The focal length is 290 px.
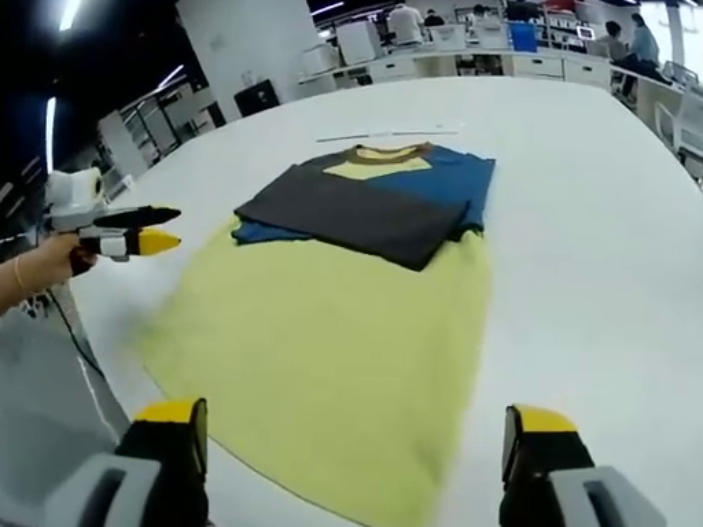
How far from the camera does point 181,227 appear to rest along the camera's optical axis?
473mm

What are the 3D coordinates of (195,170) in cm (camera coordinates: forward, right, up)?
(79.3, -49.5, 29.8)

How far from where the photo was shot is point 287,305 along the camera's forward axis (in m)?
0.25

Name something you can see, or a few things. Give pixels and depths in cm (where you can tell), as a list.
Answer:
- white table (610, 262)
- folded garment (370, 201): 32.6 cm
- yellow template (321, 358): 19.9 cm

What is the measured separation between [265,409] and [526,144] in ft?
1.51

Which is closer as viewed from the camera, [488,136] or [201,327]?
[201,327]

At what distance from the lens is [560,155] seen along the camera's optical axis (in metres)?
0.31

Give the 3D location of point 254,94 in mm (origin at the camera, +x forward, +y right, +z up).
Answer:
(2375, -944, 1672)

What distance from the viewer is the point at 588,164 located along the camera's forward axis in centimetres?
28.1

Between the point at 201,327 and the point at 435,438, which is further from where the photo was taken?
the point at 201,327

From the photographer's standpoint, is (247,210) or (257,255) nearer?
(257,255)

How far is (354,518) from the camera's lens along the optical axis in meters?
0.11

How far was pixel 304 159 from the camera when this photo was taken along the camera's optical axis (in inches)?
20.18

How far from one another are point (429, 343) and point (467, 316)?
34mm

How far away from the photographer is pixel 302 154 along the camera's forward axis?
0.54 metres

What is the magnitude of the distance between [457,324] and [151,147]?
665.3 centimetres

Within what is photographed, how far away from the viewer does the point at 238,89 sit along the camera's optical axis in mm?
2538

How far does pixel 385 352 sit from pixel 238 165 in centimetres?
61.7
